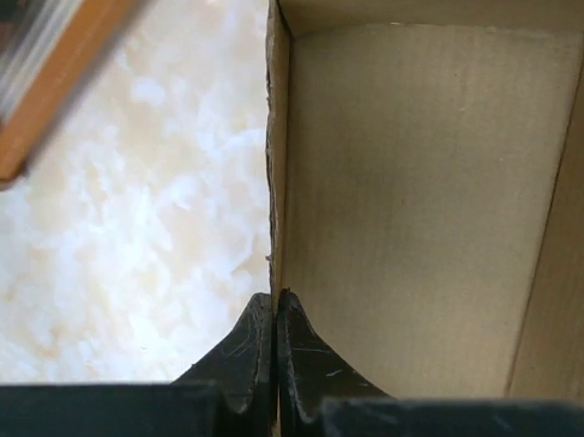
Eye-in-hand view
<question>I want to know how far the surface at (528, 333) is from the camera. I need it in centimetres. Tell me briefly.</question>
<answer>Estimated at 15.8 centimeters.</answer>
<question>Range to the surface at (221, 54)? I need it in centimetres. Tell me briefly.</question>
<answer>About 22.5 centimeters from the camera.</answer>
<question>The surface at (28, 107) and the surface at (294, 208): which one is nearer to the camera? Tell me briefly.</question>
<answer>The surface at (294, 208) is nearer the lens.</answer>
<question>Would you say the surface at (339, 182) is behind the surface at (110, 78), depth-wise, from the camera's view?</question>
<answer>No.</answer>
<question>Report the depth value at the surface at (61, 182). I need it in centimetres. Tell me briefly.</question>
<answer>Approximately 29.9 centimeters.</answer>
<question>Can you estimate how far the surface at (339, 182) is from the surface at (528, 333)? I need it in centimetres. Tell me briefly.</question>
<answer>Around 8.1 centimeters.</answer>
